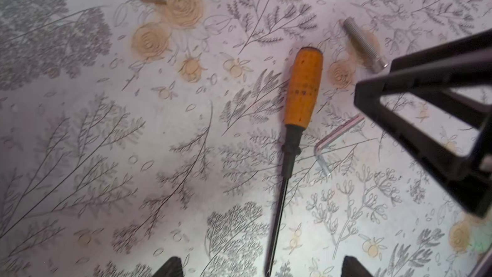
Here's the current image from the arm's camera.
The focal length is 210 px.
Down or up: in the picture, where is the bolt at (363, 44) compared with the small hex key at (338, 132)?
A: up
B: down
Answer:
A: up
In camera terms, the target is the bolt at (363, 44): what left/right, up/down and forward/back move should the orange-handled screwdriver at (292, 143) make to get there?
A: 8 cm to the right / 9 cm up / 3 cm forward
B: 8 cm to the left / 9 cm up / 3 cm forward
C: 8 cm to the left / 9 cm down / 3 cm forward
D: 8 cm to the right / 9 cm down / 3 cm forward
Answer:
A: 8 cm to the right / 9 cm up / 3 cm forward
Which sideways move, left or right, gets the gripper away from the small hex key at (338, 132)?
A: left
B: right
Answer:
A: left
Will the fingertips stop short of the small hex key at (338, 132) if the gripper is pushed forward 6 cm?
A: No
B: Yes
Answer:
B: Yes
